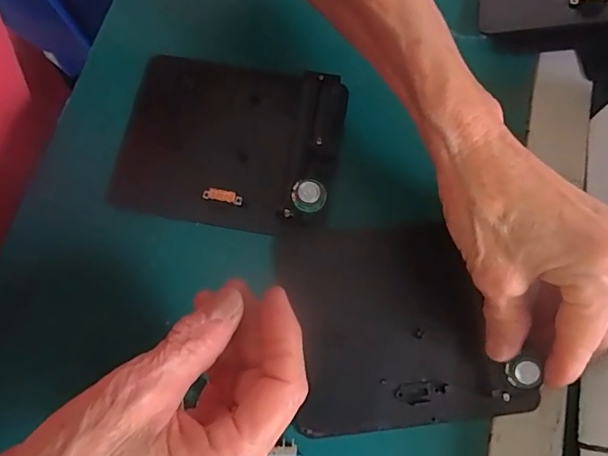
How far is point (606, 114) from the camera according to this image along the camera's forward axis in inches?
12.00

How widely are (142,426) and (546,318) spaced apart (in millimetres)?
219

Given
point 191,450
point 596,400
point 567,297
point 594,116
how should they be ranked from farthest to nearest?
point 594,116 > point 596,400 > point 567,297 > point 191,450

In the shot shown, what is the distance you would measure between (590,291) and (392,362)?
0.110 meters

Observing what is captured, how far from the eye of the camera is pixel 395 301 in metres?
0.280

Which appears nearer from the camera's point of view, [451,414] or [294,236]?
[451,414]

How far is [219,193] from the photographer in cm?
28.9

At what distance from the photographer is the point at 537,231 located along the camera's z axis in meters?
0.202

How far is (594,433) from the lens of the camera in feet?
0.844

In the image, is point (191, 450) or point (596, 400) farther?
point (596, 400)

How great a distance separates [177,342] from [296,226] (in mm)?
126

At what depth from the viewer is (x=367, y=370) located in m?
0.269

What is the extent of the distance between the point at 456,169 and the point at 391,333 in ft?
0.343

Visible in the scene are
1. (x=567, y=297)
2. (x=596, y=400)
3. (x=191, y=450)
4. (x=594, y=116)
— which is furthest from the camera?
(x=594, y=116)

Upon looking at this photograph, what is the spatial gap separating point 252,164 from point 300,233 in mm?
52

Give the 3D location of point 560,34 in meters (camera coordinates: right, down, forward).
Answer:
(0.166, -0.125, 0.312)

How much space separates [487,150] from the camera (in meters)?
0.216

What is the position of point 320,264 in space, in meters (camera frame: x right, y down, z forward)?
(0.010, 0.022, 0.290)

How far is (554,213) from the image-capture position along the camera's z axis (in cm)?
20.2

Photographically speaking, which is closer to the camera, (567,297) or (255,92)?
(567,297)

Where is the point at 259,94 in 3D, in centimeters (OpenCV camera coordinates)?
(-2.9, -8.8, 31.6)

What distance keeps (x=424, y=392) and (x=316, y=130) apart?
0.543 feet

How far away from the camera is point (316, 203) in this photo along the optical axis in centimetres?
27.8
